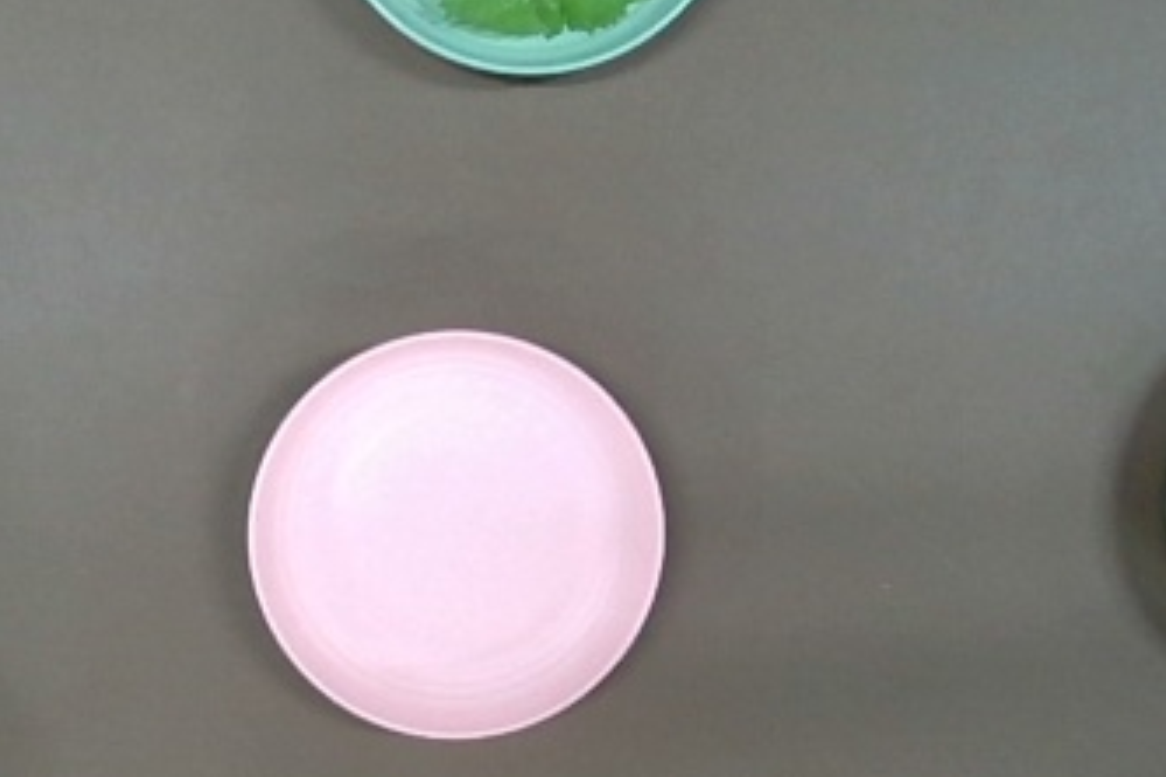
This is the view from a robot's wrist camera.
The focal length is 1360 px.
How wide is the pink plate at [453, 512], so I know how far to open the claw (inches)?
About 7.9 in across.
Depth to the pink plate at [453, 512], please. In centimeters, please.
I'd estimate 66.9 cm.
